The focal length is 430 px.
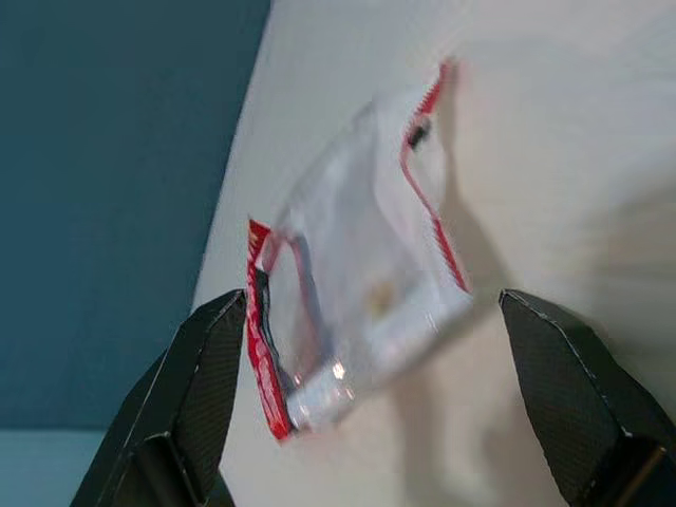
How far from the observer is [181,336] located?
0.084 meters

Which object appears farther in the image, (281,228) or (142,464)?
(281,228)

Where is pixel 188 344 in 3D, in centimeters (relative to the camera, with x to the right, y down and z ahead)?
(-2.8, 1.8, 8.1)

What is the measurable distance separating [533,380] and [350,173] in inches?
3.70

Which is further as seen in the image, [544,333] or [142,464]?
[544,333]

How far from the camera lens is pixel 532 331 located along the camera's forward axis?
0.304ft

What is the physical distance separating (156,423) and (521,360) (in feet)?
0.250

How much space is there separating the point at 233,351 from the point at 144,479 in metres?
0.036

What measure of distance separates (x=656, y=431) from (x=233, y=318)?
0.081 meters

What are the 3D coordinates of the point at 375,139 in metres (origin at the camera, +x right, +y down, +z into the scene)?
(0.013, -0.037, 0.147)

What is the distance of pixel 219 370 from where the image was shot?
0.280 ft

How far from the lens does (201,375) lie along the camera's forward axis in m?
0.076

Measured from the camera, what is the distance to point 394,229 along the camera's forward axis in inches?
4.81

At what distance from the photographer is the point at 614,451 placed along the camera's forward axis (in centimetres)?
6.6

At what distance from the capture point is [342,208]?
15.6 centimetres

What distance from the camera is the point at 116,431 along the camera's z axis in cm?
6.6

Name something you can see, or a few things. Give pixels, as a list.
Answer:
- wrapper (359, 286)

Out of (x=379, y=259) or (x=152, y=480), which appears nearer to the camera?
(x=152, y=480)
